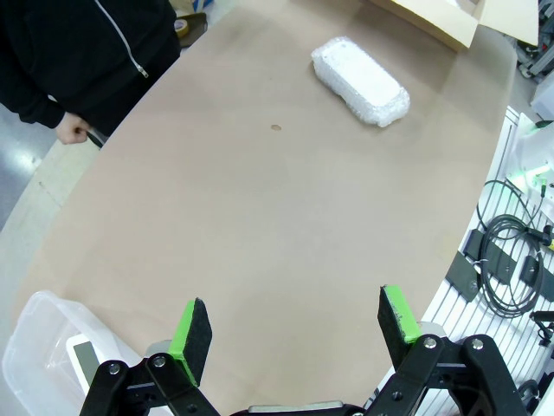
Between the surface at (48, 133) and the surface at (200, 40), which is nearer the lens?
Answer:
the surface at (200, 40)
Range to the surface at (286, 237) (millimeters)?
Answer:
456 mm
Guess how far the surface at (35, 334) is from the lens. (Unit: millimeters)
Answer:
363 mm
